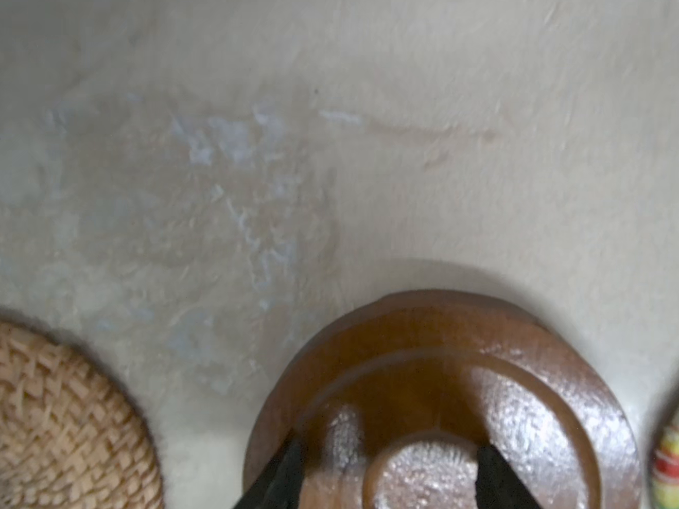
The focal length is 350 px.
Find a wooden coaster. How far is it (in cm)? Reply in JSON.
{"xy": [436, 373], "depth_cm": 8.4}
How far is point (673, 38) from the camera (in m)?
0.077
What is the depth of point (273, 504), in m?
0.070
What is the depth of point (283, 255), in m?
0.089
